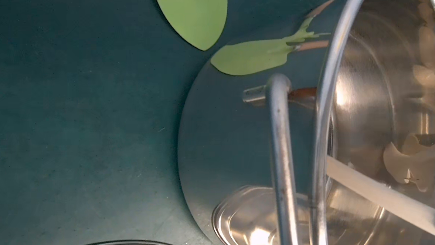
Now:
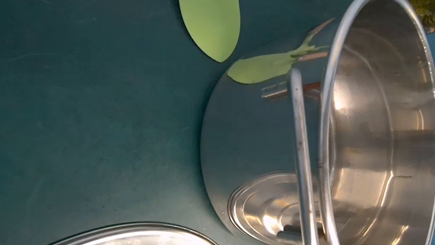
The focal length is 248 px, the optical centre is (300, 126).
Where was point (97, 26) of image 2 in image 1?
[40, 5]
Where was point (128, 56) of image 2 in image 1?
[85, 43]
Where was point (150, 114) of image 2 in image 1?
[117, 113]
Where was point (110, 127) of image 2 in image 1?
[64, 131]
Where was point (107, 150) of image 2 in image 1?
[61, 159]
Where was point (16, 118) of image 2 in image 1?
out of view
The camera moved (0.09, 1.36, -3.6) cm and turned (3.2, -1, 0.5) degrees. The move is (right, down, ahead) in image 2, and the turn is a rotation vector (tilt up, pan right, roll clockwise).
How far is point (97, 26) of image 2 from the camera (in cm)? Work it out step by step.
Same point in image 1: (40, 5)
Lens distortion: small, but non-square pixels can throw off triangulation
Depth ≈ 20.1 cm
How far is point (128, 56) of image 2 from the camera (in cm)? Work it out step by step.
Same point in image 1: (85, 43)
Lens distortion: small, but non-square pixels can throw off triangulation
Depth ≈ 21.6 cm
